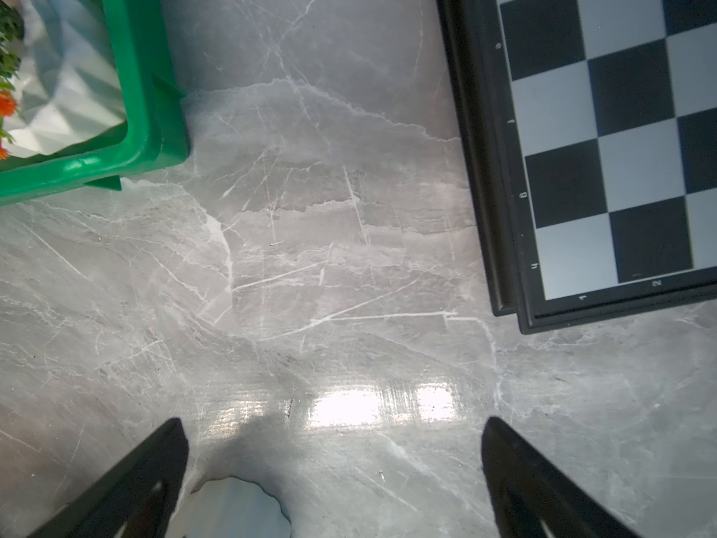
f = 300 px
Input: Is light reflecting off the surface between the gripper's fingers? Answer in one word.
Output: Yes
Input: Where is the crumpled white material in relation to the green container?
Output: The crumpled white material is inside the green container.
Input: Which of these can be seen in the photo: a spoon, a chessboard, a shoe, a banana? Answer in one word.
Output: Chessboard
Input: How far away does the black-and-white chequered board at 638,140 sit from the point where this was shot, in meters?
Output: 0.161 m
